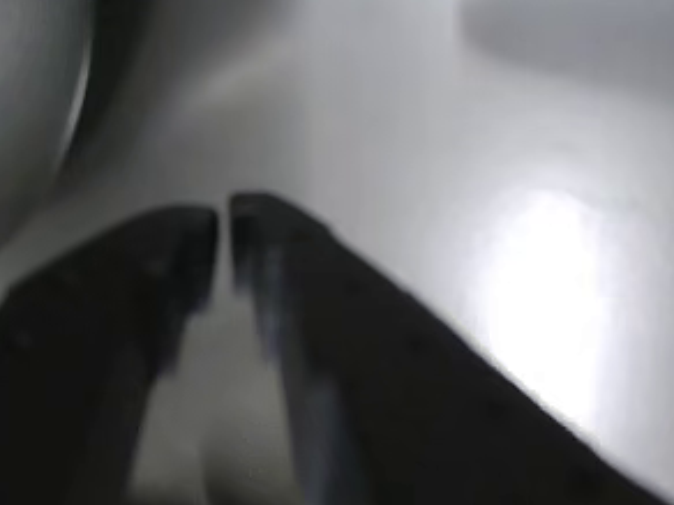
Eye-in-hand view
est. distance the surface at [310, 1] to the surface at [250, 21]: 1.4 cm
d_depth(the surface at [211, 374], the surface at [377, 137]): 5.5 cm
the surface at [278, 81] distance to camera: 17.9 cm
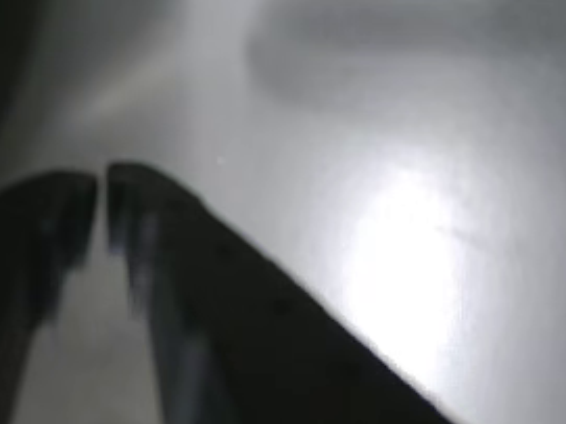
est. distance the surface at [310, 241] to the surface at [537, 180]: 4.5 cm
the surface at [349, 237] distance to camera: 15.5 cm
